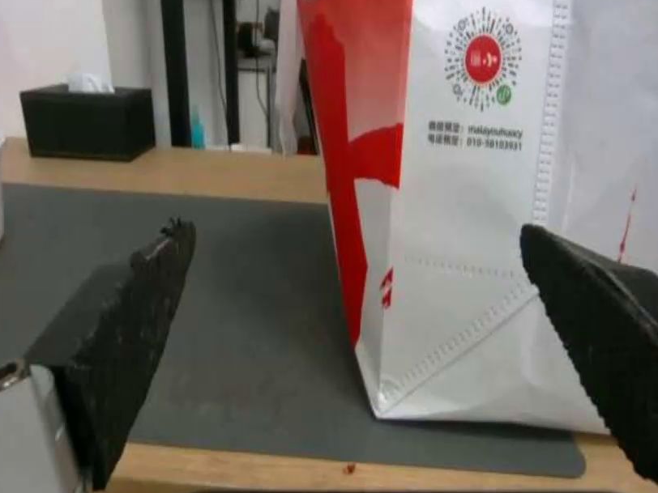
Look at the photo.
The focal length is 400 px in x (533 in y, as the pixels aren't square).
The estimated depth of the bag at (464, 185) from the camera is 248 mm.
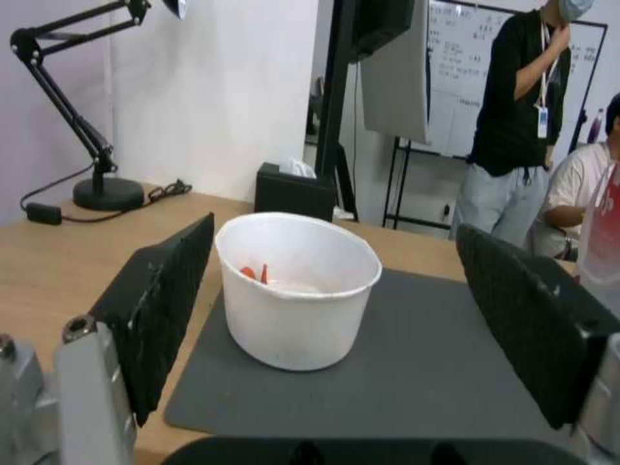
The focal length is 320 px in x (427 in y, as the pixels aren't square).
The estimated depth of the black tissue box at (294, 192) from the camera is 783 mm.
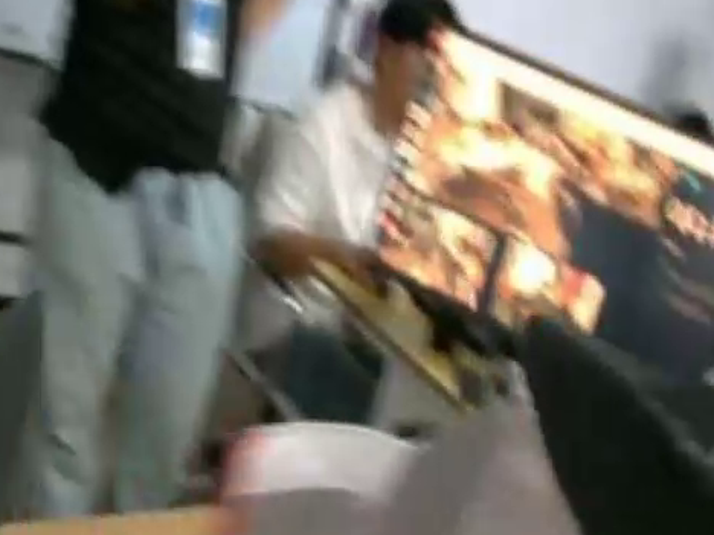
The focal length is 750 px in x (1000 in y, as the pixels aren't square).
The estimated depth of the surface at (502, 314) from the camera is 1423 mm.
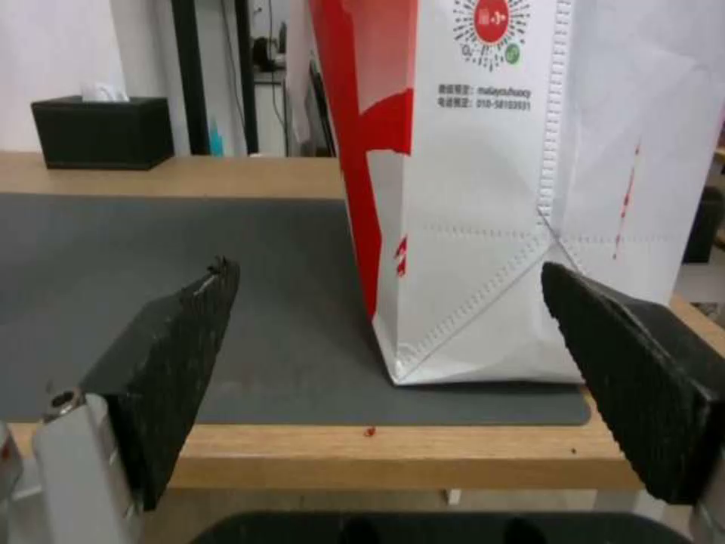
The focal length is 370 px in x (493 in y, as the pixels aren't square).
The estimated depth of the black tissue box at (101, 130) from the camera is 702 mm.
